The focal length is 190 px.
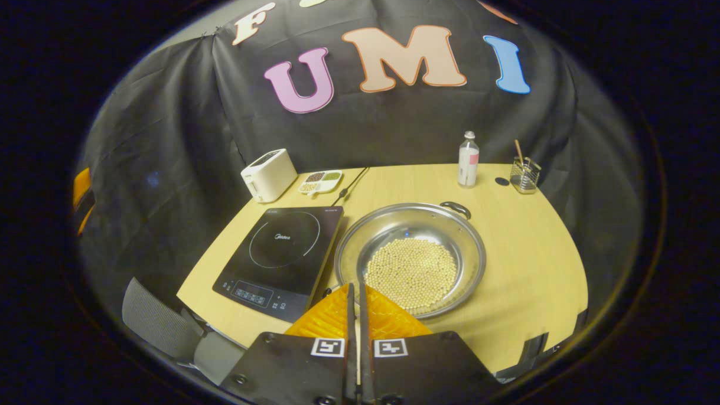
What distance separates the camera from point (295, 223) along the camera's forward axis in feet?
1.50

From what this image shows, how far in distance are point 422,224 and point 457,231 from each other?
0.09m

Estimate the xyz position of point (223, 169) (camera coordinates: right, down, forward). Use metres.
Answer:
(-0.659, -0.186, 0.731)

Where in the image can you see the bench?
(528,257)

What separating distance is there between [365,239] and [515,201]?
47.2cm

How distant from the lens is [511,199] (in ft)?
1.45

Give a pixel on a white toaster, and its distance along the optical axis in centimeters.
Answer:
[267,175], 62.1 centimeters

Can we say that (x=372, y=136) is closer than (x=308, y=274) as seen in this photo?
No

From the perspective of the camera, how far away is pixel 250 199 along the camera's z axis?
2.707 ft

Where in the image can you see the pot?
(410, 258)

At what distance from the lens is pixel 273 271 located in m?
0.34

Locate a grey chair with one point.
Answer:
(156,325)

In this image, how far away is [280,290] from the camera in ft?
0.97

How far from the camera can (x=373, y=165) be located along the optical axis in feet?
2.45

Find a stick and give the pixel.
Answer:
(520,151)

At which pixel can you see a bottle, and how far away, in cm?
(468, 159), 47.6 cm

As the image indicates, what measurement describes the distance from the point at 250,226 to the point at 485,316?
2.329 feet

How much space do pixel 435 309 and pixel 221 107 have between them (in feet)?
3.79

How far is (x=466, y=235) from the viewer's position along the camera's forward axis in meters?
0.32

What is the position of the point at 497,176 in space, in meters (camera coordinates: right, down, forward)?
(0.498, -0.112, 0.548)

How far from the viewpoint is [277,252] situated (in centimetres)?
38.3

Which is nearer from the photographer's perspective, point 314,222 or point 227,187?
point 314,222

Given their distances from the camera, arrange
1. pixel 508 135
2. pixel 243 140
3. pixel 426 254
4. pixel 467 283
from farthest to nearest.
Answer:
pixel 243 140
pixel 508 135
pixel 426 254
pixel 467 283
